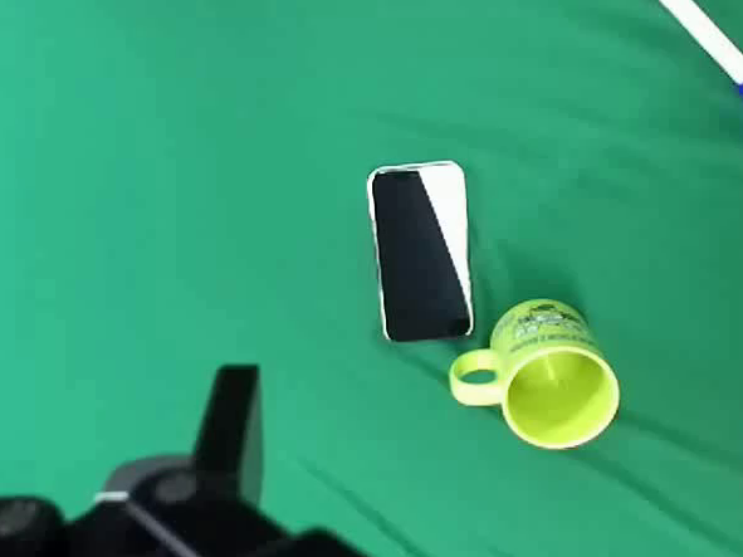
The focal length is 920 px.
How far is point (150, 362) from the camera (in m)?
0.794
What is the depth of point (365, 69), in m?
0.693
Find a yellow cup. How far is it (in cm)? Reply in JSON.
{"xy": [552, 385], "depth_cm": 74.3}
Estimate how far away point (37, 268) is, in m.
0.766
